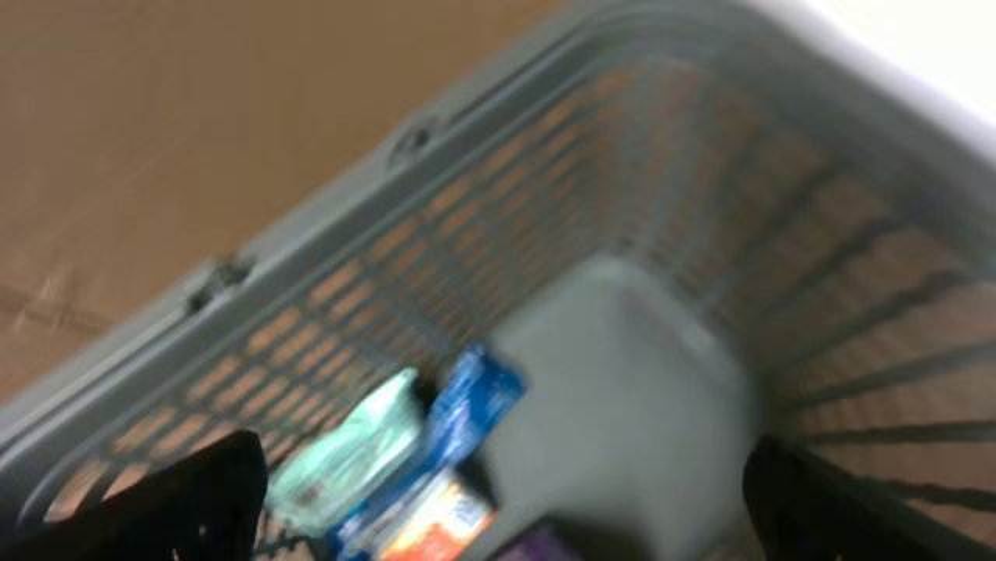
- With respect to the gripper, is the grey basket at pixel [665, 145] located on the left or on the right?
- Right
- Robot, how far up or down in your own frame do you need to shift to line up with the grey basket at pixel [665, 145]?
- 1.0 centimeters up
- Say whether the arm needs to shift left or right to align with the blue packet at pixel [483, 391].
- Left
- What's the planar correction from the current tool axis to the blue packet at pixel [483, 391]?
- 1.5 centimeters left; 19.4 centimeters down
